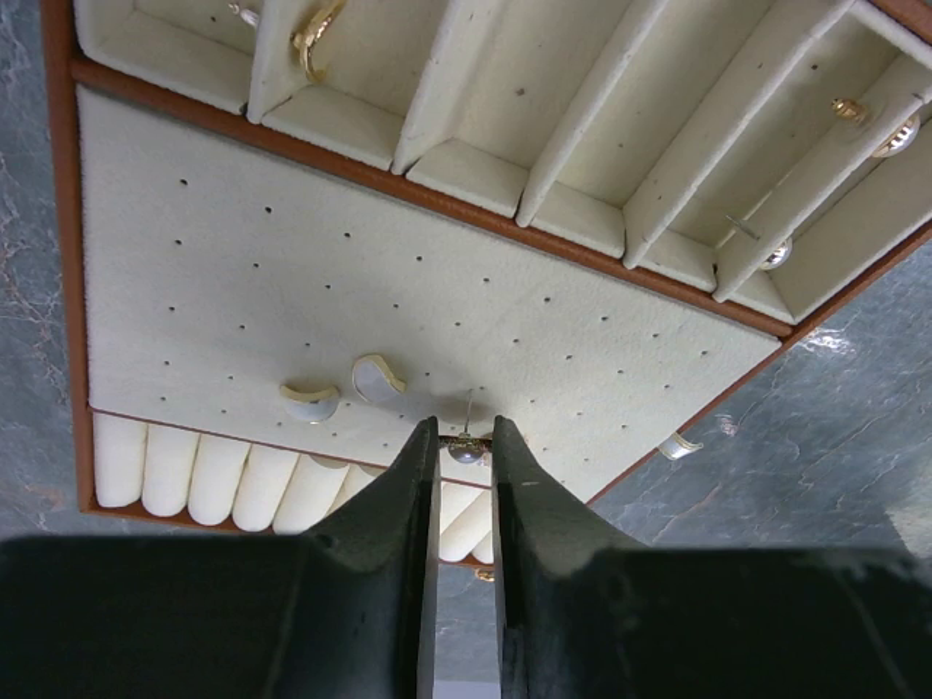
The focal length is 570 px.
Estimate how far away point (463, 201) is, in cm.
10.5
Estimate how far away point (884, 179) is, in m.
0.120
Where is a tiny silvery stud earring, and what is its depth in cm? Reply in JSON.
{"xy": [466, 453], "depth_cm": 15.2}
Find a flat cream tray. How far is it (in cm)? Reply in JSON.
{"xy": [437, 277], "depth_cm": 11.7}
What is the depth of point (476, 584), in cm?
31.3
